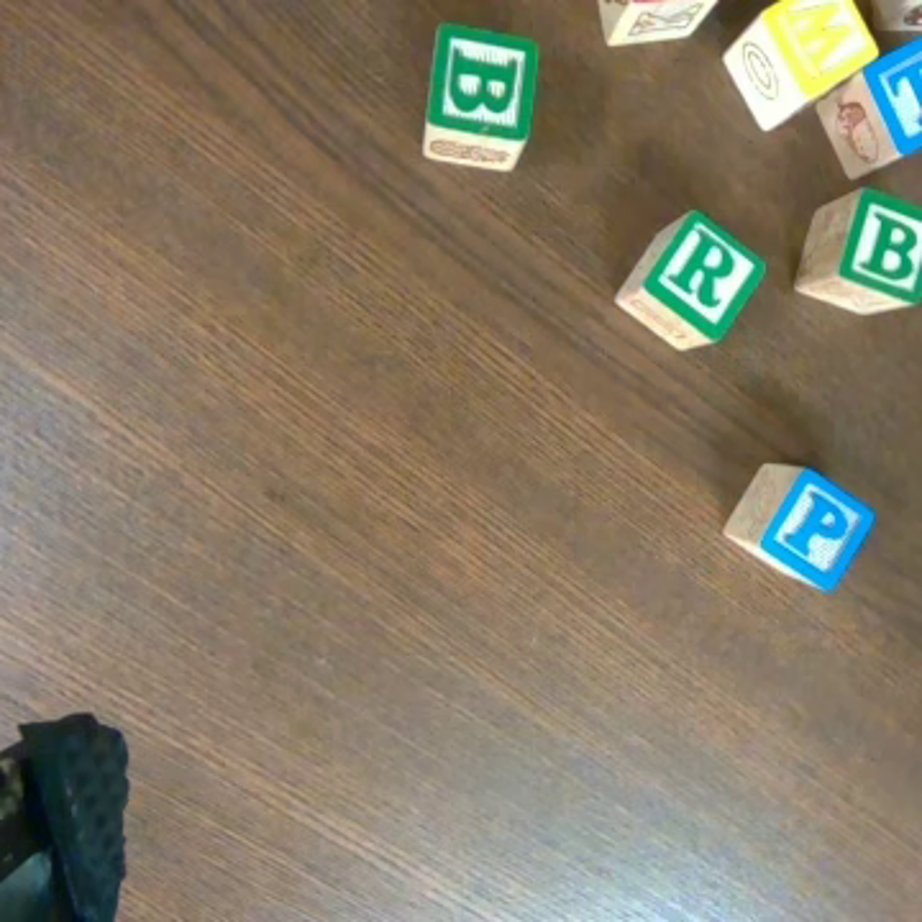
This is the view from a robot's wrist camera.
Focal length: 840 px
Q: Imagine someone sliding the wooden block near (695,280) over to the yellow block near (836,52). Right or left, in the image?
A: Right.
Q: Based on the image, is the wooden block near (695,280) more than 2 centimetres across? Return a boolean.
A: True
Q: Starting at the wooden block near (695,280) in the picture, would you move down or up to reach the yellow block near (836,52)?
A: Up.
